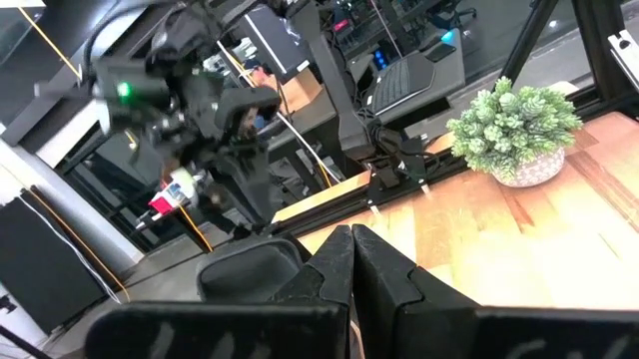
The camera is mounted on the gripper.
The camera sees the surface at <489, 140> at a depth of 42.2 cm.
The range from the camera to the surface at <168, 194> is 246.7 cm.
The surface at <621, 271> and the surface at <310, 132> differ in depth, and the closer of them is the surface at <621, 271>.
